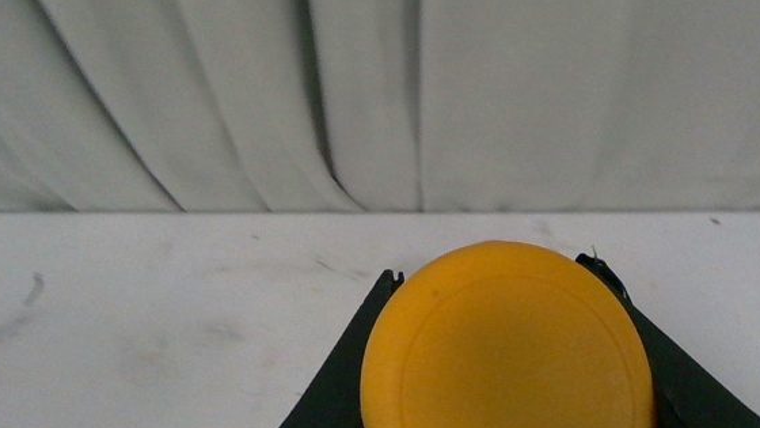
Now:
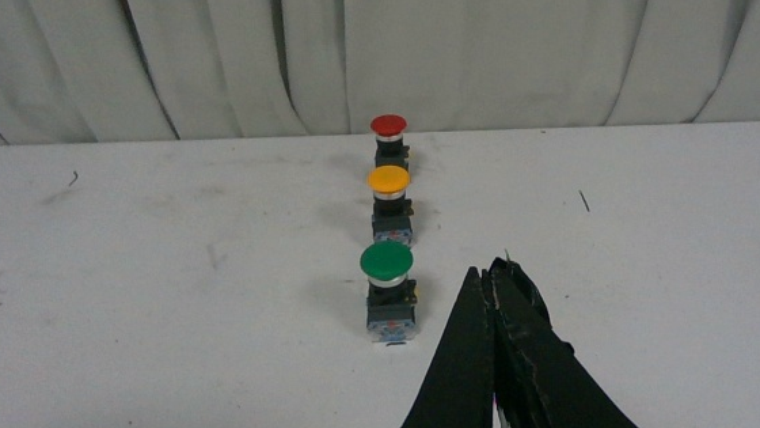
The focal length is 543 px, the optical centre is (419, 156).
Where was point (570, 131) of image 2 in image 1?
out of view
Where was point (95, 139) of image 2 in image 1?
[73, 208]
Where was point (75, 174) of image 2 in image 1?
[37, 280]
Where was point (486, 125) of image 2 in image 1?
[629, 208]
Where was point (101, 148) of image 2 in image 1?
[78, 225]
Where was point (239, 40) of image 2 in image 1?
[251, 103]
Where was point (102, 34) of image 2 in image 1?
[43, 92]
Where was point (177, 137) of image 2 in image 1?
[179, 210]
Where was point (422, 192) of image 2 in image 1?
hidden
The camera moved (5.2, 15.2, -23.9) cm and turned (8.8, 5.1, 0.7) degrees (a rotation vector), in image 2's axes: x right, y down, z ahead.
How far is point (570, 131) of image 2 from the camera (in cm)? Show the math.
In image 1: out of view, so can't triangulate
Depth by eye: about 69.4 cm
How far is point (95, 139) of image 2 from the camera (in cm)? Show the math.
In image 1: (73, 208)
Lens distortion: small
Corrected for the turn = (73, 208) rotated by (-8.8, -5.1, -0.7) degrees = (-10, 306)
Disparity in y = 306 - 139 = 167 px
Pixels from centre = 306 - 156 = 150 px
Depth = (focal length * move down - pixels from centre * move ahead) / disparity = (543 * 15.2 - 150 * (-23.9)) / 167 = (8253.6 - (-3585)) / 167 = 11838.6 / 167 = 70.9 cm
